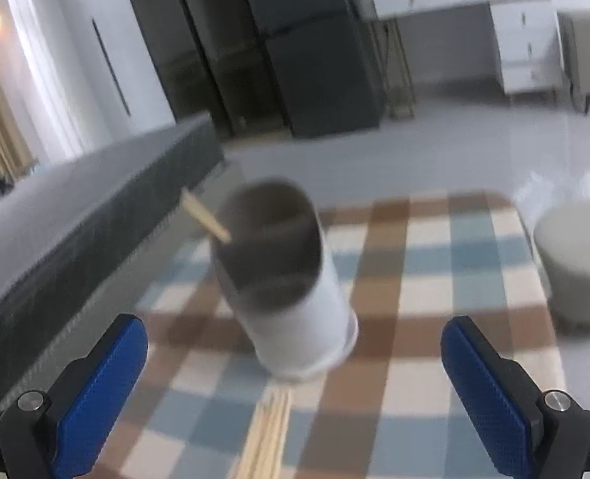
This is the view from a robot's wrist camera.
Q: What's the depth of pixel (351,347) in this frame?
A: The depth is 0.39 meters.
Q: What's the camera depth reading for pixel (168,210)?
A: Looks like 1.13 meters.
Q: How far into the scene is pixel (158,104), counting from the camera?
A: Roughly 2.41 meters from the viewpoint.
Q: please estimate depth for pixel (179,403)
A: About 0.41 meters from the camera.
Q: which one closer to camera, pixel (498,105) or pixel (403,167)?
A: Pixel (403,167), I think.
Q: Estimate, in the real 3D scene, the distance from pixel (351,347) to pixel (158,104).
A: roughly 2.48 meters
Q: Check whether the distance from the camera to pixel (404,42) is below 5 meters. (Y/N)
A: Y
